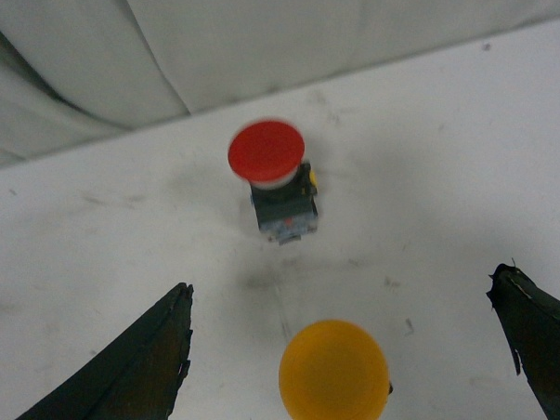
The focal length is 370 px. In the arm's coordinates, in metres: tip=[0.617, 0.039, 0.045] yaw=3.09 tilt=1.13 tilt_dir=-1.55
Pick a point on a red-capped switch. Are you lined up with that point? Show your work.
Red-capped switch: at (270, 160)
Spot straight below the gripper: (336, 326)
Error right in the image ≈ -0.027 m
Error up in the image ≈ 0.077 m
Image right, in the arm's axes = (cos(yaw), sin(yaw)) = (cos(3.09), sin(3.09)) = (-0.999, 0.052)
Image up, in the arm's axes = (-sin(yaw), cos(yaw)) = (-0.052, -0.999)
Move = error right * image right + error up * image up = -0.027 * (-0.999, 0.052) + 0.077 * (-0.052, -0.999) = (0.023, -0.078) m
Target = tip + move = (0.617, 0.039) + (0.023, -0.078) = (0.640, -0.039) m
Distance to move = sqrt(0.023^2 + (-0.078)^2) = 0.081 m
Lined up (within 0.02 m)? 0.081 >= 0.02, so no
